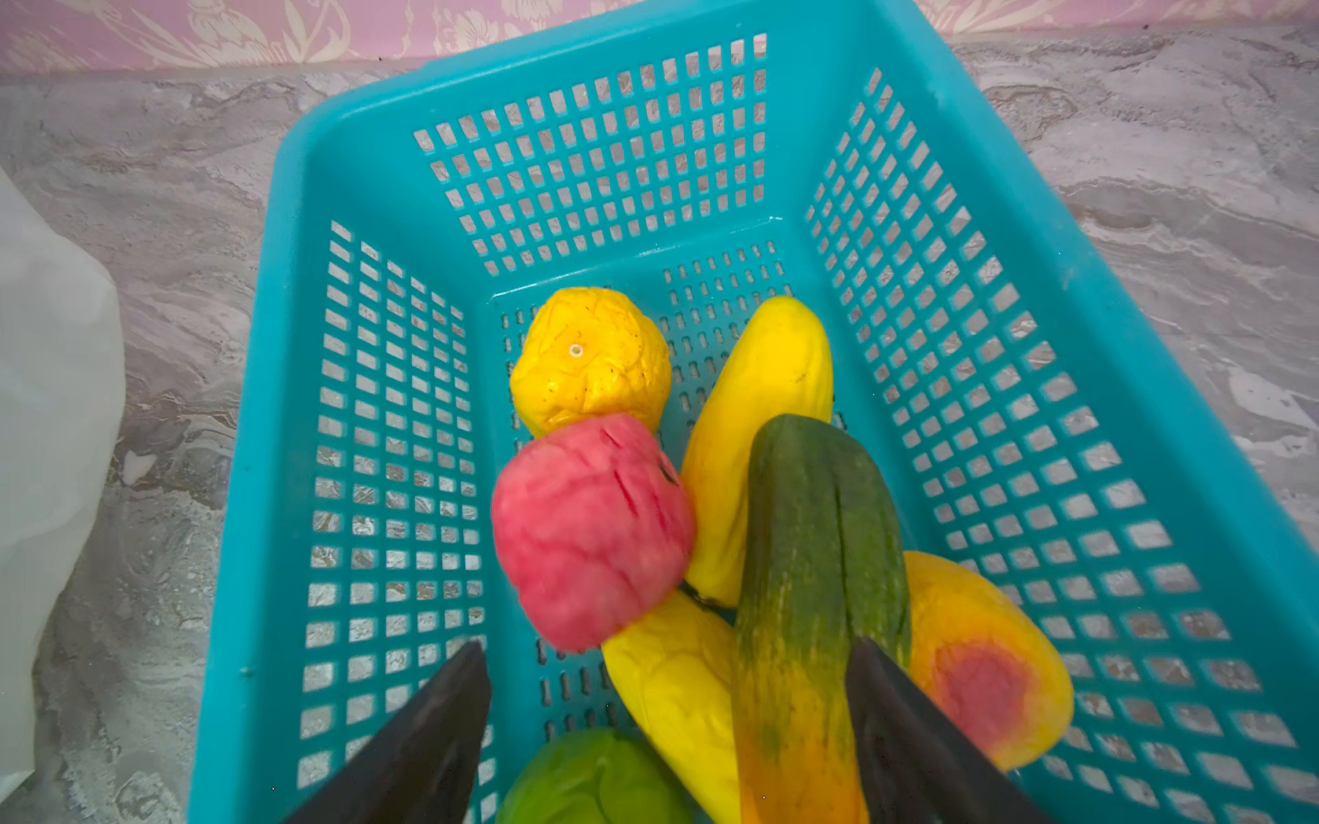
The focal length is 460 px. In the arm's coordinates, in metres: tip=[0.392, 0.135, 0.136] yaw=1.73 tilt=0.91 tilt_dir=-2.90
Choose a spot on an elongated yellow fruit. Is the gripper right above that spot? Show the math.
Elongated yellow fruit: pixel (776, 379)
Going straight down, the gripper lands at: (684, 656)
Offset right in the image ~ 0.042 m
Offset up in the image ~ 0.101 m
Image right, in the arm's axes = (cos(yaw), sin(yaw)) = (cos(1.73), sin(1.73)) = (-0.159, 0.987)
Image up, in the arm's axes = (-sin(yaw), cos(yaw)) = (-0.987, -0.159)
Move = offset right * image right + offset up * image up = 0.042 * (-0.159, 0.987) + 0.101 * (-0.987, -0.159) = (-0.106, 0.025) m
New position = tip + move = (0.392, 0.135) + (-0.106, 0.025) = (0.286, 0.160) m
Length of the move = sqrt((-0.106)**2 + 0.025**2) = 0.109 m
Lined up (within 0.02 m)? 0.109 >= 0.02, so no
